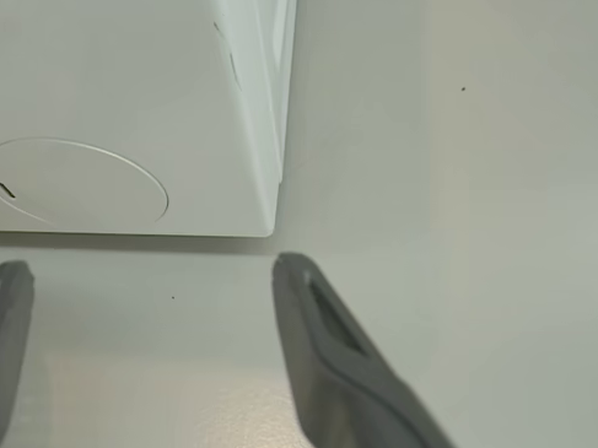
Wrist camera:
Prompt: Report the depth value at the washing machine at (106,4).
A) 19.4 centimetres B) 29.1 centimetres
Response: A)

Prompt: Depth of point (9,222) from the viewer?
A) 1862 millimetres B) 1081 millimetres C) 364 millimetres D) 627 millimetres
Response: C)

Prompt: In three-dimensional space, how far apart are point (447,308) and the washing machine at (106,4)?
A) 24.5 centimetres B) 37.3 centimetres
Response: A)

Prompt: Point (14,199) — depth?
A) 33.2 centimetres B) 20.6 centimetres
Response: A)

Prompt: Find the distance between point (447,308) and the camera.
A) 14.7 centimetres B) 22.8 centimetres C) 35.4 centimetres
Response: C)

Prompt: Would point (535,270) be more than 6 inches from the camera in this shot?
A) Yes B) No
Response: A)

